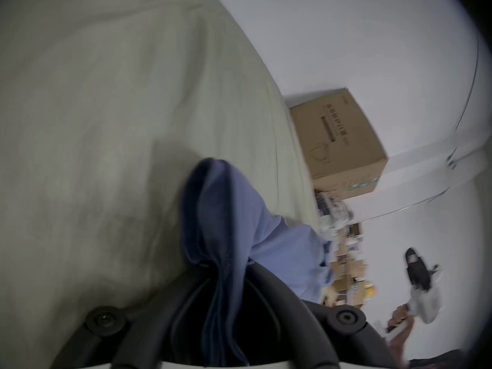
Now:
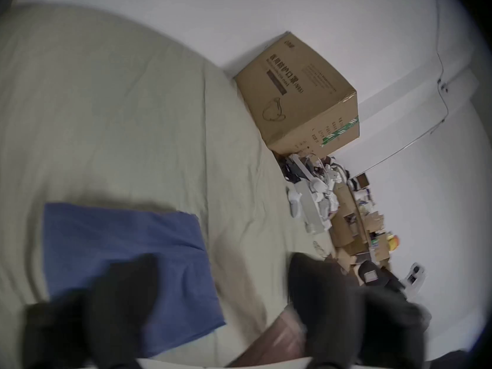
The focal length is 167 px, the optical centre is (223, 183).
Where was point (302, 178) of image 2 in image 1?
[327, 214]
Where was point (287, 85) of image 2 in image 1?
[336, 135]
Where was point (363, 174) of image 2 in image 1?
[357, 224]
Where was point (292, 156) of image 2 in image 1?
[322, 194]
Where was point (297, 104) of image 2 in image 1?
[342, 154]
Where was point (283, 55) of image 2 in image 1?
[338, 108]
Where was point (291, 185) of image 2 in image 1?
[319, 218]
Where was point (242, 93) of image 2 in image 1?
[295, 127]
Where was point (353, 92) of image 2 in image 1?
[385, 159]
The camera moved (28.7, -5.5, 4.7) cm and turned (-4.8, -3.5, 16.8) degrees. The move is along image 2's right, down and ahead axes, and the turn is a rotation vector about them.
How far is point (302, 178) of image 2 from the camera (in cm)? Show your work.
Same point in image 1: (327, 214)
Lens distortion: too large to triangulate
Estimated depth ≈ 80.5 cm
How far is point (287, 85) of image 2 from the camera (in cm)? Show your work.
Same point in image 1: (336, 135)
Lens distortion: too large to triangulate
Estimated depth ≈ 70.8 cm
